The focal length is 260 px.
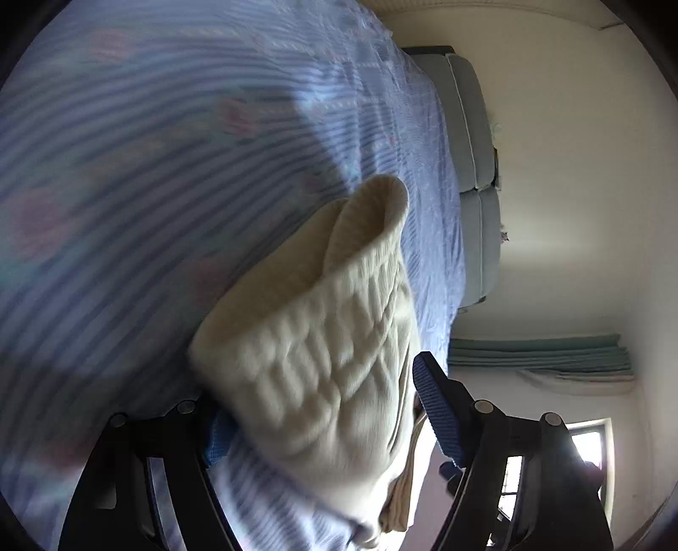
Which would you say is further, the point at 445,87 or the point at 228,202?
the point at 445,87

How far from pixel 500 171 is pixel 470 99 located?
0.619 meters

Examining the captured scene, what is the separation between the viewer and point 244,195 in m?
0.099

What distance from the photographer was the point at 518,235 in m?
1.702

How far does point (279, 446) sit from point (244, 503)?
4.4cm

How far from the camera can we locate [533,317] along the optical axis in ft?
6.650

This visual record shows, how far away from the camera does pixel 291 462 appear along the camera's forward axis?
0.086 metres

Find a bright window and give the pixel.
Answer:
[593, 445]

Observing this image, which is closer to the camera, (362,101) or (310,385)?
(310,385)

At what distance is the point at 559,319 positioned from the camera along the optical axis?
6.264 ft

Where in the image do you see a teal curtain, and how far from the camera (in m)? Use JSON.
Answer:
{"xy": [543, 357], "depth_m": 1.792}

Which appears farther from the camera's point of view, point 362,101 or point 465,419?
point 362,101

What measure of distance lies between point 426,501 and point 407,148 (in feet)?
7.005

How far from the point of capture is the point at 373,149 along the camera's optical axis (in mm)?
229

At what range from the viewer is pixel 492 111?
1.239 m

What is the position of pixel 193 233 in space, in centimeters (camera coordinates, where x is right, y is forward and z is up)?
(-4.9, 7.9, 1.8)

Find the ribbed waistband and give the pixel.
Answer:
(334, 352)

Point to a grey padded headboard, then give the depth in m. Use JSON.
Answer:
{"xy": [474, 177], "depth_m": 1.367}

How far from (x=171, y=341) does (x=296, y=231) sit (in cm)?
8.3

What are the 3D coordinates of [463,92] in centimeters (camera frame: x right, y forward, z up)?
(73.9, 106.4, 113.4)

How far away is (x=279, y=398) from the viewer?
0.276 feet
